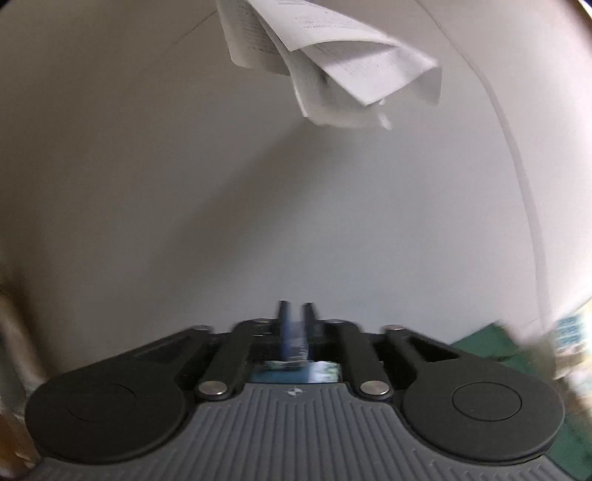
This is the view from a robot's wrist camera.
The point at 149,179: less than 70 inches from camera? (yes/no)
=> yes
Tell me the distance from the viewpoint to the point at 494,159.
=> 19.7 inches
Depth reading at the point at 208,378?
=> 2.4 inches
Check which of the point at 434,162 and the point at 130,119 is farther from the camera.
=> the point at 130,119
